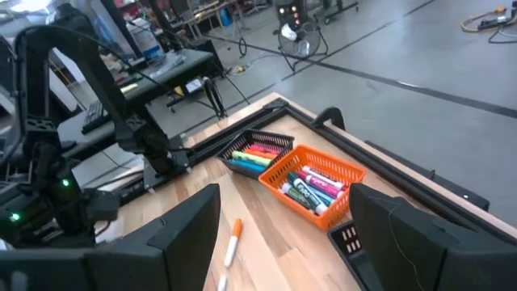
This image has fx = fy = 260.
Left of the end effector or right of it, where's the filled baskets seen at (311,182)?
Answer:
right
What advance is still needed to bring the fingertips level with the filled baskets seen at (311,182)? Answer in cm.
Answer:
31.8
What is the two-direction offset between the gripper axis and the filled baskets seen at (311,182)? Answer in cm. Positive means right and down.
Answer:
8.1, 16.8
